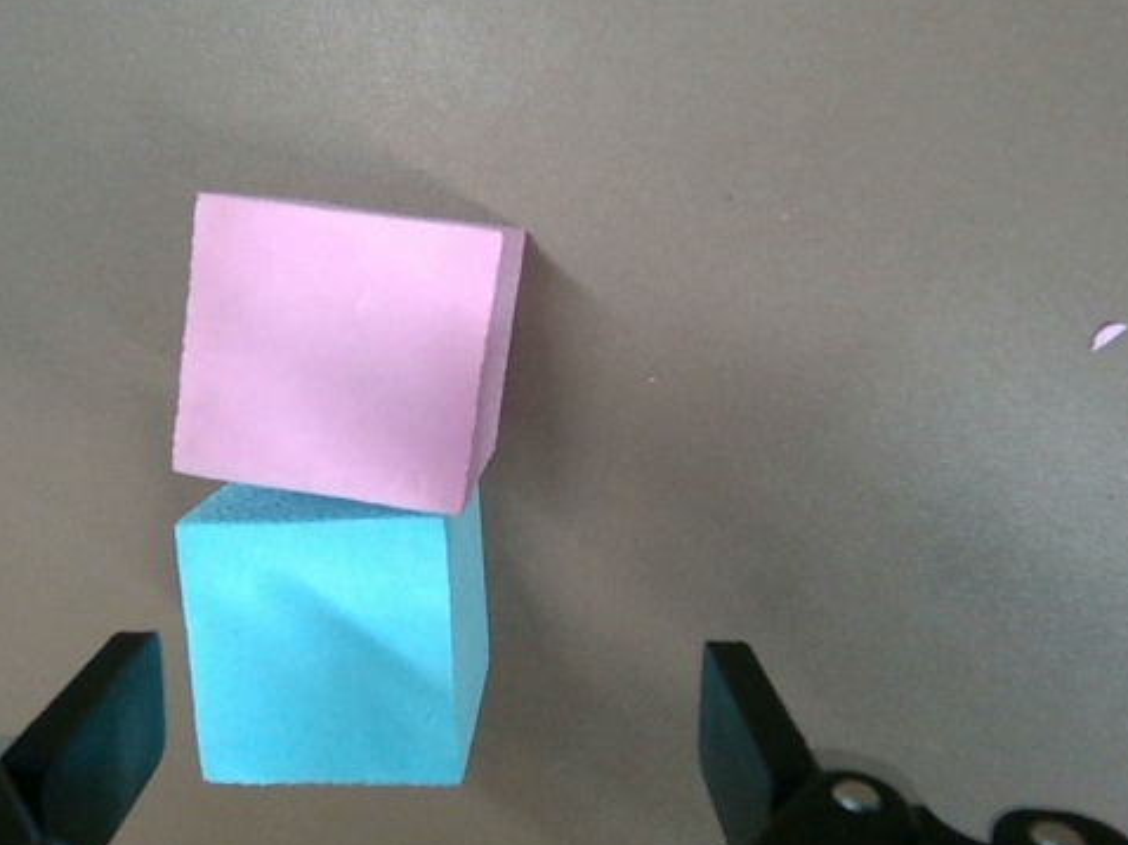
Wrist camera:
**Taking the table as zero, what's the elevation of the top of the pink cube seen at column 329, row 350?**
Approximately 5.9cm.

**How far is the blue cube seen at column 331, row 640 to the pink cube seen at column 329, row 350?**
Approximately 6.3cm.

